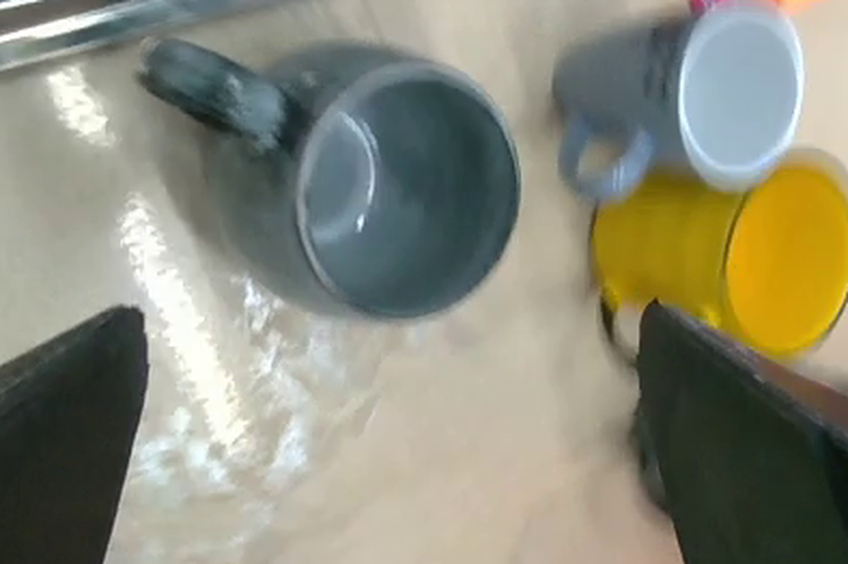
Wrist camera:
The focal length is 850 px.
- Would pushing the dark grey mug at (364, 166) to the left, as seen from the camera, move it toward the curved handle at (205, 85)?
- Yes.
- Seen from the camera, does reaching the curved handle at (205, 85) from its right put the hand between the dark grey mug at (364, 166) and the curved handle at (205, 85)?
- Yes.
